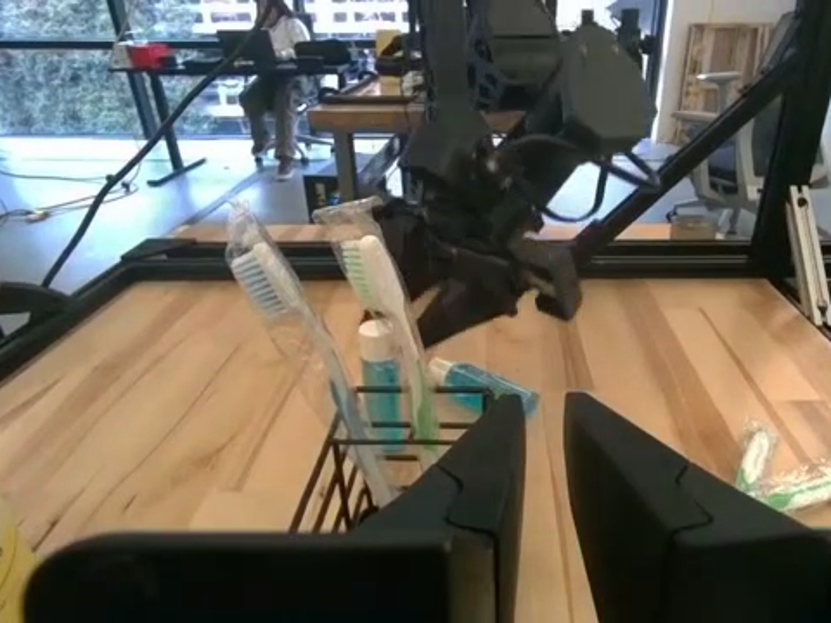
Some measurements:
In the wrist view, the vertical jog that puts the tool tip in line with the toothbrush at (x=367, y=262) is 0.6 cm up.
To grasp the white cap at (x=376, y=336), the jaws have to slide left.
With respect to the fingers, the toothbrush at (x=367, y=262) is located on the left.
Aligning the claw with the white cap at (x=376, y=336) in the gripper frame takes 5.8 cm left and 2.8 cm down.
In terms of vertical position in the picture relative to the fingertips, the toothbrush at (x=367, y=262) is further up.
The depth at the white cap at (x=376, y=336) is 22.1 cm.
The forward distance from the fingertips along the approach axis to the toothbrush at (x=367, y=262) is 9.7 cm.
